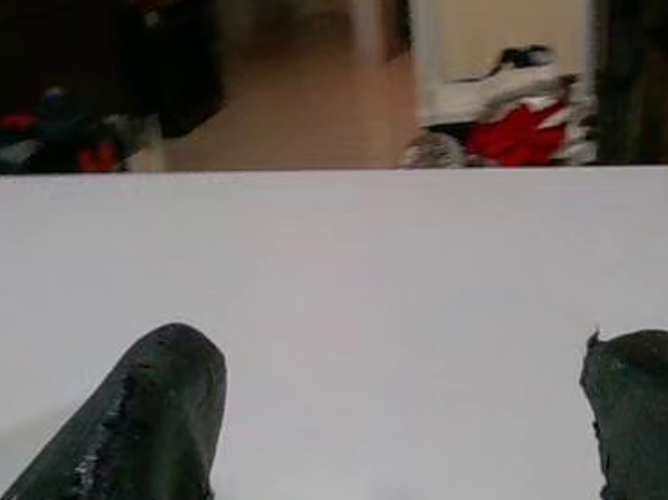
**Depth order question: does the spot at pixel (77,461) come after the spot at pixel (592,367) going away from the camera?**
No.

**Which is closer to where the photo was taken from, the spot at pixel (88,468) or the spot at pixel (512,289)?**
That's the spot at pixel (88,468).

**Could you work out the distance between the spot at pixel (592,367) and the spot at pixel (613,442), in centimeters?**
I'd say 1.1 cm.

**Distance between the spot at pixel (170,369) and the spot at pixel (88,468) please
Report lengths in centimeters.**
About 2.2 cm.

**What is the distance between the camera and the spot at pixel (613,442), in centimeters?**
Around 9.0 cm.

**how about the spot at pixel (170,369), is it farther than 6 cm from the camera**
Yes.

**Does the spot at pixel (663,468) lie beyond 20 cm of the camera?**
No.

